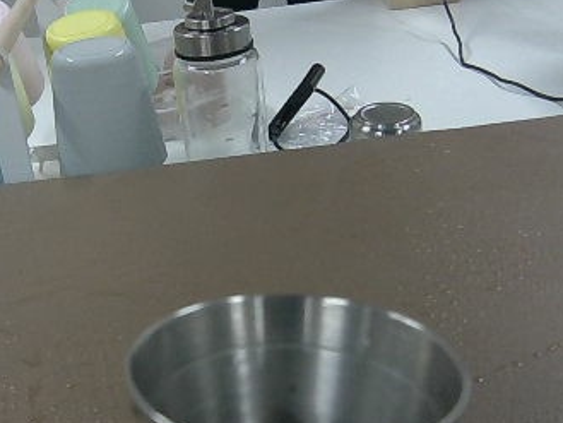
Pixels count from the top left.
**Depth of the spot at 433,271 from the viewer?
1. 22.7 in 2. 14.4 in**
2

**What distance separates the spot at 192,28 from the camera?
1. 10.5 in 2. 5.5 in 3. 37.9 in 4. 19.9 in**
4

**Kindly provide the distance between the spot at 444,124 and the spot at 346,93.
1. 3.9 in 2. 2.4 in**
1

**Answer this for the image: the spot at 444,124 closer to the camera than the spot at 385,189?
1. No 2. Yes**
1

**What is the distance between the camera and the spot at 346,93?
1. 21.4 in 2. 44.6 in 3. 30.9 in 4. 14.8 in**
3

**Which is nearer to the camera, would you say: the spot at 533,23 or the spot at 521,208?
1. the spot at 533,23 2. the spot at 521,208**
2

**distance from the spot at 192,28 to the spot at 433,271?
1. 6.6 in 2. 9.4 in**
2

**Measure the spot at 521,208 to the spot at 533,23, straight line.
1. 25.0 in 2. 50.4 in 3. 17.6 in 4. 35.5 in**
1

